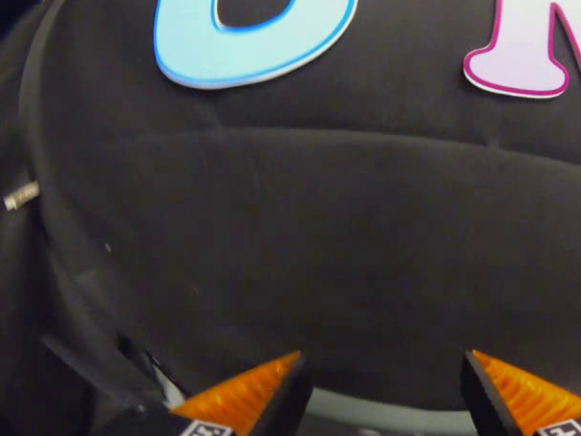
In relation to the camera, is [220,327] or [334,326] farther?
[220,327]

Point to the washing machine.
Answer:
(382, 423)

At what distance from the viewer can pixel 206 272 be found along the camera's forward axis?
52.5cm

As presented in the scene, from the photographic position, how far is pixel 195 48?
340 millimetres

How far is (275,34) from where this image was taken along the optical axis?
0.301 metres

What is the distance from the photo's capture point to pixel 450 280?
0.365 meters

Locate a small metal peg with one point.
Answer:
(22, 196)

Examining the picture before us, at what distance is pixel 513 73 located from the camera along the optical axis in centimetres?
22.8

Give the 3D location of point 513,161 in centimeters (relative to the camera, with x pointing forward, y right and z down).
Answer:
(26.9, 23.2, -7.7)

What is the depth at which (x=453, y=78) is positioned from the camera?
0.847ft

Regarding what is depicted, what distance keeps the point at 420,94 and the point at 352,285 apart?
0.976 ft

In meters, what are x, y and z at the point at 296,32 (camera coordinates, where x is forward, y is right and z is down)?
(0.292, -0.013, -0.234)

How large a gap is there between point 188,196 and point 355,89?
11.35 inches

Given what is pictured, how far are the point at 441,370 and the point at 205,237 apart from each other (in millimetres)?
476

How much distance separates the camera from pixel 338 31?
0.908 ft

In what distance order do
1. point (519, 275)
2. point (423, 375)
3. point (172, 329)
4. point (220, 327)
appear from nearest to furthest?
point (519, 275)
point (423, 375)
point (220, 327)
point (172, 329)

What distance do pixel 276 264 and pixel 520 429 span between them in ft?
1.335

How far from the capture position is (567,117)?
0.221 meters

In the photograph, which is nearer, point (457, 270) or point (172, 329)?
point (457, 270)
